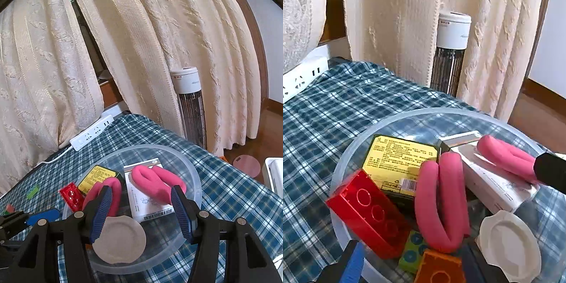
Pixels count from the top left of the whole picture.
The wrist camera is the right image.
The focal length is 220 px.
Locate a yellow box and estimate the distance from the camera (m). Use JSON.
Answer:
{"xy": [400, 160], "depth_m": 0.188}

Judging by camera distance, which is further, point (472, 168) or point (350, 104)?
point (350, 104)

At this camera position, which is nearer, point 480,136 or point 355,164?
point 355,164

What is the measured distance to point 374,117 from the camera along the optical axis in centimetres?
30.1

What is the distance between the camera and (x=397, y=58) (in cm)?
52.5

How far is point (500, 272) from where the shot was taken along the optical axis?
7.6 cm

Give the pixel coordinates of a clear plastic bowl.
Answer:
(446, 113)

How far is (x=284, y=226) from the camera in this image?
0.16 metres

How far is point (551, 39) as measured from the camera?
6.210 ft

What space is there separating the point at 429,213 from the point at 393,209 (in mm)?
29

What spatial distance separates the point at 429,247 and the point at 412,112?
0.511ft

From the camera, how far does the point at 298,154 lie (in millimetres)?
234

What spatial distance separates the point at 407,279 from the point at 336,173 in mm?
106

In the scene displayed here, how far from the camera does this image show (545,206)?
20.8 cm

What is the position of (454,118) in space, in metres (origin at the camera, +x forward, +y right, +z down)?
(0.275, 0.037, -0.030)

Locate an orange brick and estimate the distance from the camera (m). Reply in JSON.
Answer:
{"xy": [439, 278], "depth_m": 0.119}

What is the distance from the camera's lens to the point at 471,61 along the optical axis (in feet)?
2.65

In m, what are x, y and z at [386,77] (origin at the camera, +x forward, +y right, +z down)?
(0.408, -0.070, -0.126)

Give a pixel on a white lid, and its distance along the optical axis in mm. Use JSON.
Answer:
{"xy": [511, 249], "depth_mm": 141}

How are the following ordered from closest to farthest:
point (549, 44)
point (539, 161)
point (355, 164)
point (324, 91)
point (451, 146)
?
1. point (539, 161)
2. point (355, 164)
3. point (451, 146)
4. point (324, 91)
5. point (549, 44)

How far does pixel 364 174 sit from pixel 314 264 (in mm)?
88

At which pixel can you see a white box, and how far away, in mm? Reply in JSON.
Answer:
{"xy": [496, 185], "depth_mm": 186}

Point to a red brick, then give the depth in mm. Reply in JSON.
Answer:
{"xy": [371, 213], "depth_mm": 141}
